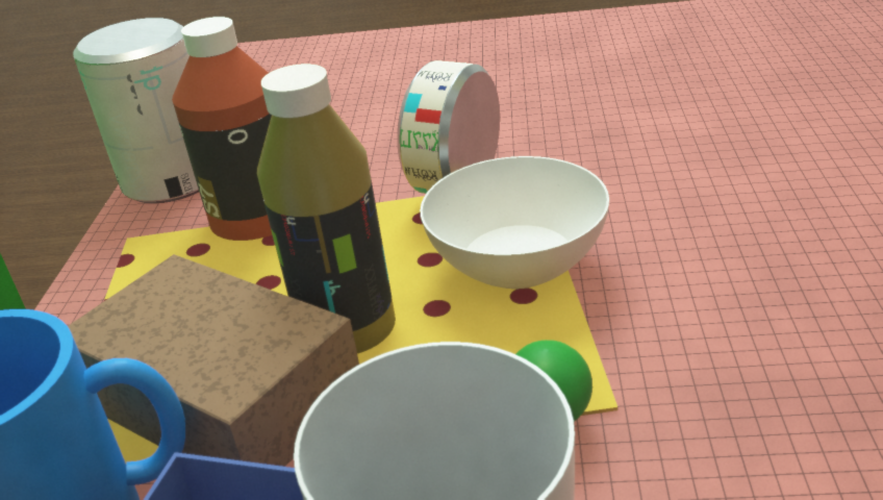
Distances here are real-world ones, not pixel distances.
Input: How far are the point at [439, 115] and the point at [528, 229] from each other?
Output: About 8.6 centimetres
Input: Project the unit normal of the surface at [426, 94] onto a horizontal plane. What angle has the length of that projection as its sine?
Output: About 34°
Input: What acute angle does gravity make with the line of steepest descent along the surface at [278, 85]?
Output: About 89°
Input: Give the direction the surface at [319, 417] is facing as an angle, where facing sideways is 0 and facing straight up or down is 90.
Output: About 1°
